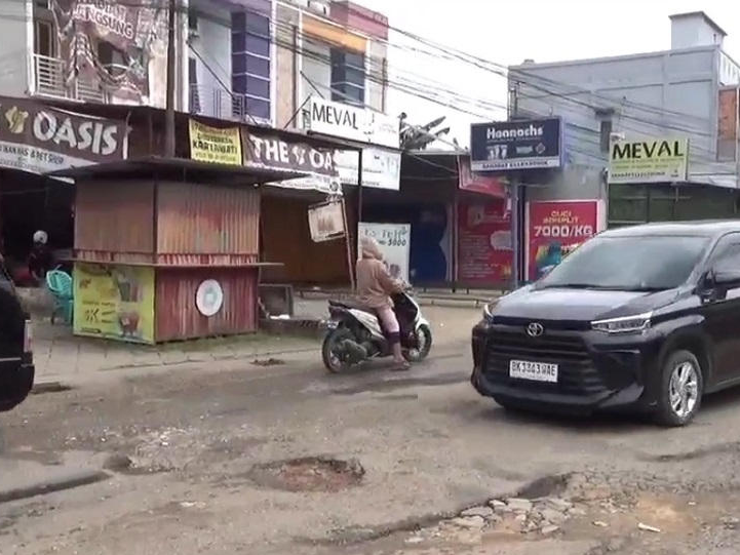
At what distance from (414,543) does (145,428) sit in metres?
3.80

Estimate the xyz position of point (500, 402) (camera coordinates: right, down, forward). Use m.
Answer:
(1.11, 1.07, 8.42)

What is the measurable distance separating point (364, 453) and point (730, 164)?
36528 millimetres

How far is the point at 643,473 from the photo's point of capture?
21.6 feet

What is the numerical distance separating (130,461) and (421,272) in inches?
859

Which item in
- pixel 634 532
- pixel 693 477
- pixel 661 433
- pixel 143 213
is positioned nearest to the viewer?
pixel 634 532

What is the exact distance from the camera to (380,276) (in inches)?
468

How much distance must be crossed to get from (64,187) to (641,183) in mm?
13258

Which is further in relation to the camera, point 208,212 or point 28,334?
point 208,212

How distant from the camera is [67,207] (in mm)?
20342

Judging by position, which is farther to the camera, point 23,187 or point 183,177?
point 23,187

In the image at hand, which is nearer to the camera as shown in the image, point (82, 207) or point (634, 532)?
point (634, 532)

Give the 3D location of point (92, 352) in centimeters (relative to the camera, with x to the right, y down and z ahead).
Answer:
(-361, 98, 1317)

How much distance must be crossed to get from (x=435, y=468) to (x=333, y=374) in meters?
4.86

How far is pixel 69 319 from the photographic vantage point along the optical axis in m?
15.6

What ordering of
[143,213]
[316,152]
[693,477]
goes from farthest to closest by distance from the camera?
[316,152] → [143,213] → [693,477]

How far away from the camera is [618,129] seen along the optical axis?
43532 mm

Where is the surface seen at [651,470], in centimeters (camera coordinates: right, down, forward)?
(191, 131, 668)

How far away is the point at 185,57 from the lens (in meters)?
21.9

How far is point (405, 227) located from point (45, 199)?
23.7ft

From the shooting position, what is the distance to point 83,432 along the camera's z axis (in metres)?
8.24

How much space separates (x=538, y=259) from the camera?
23350 mm

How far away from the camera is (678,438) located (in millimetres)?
7645
